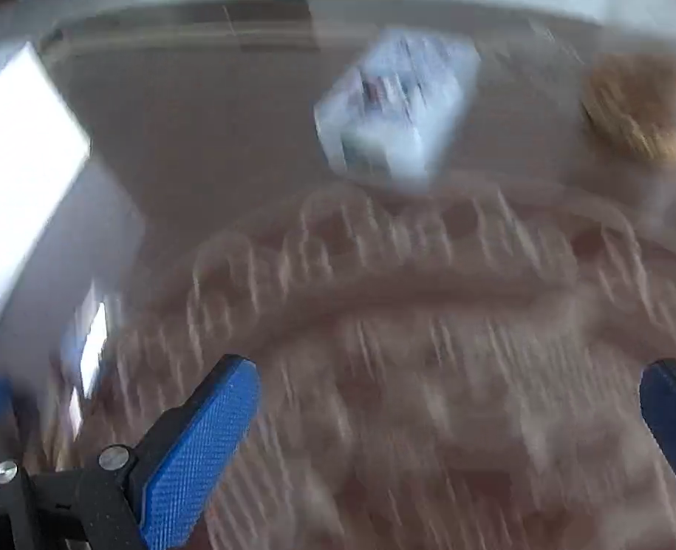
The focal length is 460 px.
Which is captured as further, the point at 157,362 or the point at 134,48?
the point at 134,48

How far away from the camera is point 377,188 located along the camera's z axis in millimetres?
238

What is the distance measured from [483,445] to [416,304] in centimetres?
6.9

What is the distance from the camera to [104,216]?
0.278 m

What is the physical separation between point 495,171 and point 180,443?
204 mm

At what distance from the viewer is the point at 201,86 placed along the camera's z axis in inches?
12.71

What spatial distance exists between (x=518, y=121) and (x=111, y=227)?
0.862ft

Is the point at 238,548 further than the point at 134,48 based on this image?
No

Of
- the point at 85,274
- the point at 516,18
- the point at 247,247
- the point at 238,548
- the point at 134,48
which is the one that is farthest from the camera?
the point at 134,48

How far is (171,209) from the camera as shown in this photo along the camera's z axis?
26.5cm

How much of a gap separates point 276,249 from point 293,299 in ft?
0.100

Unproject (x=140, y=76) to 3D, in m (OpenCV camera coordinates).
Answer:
(-0.188, -0.168, 0.357)

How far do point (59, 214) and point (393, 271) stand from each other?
0.255 metres

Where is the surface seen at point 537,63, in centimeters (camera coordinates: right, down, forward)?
(13.0, -14.2, 26.1)

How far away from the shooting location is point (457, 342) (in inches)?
7.45

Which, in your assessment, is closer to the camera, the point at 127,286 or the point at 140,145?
the point at 127,286

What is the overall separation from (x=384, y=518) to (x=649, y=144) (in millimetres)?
235

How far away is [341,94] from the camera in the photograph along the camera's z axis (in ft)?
0.767

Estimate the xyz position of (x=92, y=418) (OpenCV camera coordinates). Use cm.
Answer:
(-13.5, 7.8, 21.2)

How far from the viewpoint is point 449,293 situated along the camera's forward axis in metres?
0.201

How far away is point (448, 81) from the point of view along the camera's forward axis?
0.726 feet

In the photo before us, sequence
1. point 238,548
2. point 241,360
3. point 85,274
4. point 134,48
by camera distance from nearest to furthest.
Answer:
point 241,360, point 238,548, point 85,274, point 134,48

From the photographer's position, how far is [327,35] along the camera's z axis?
319 mm
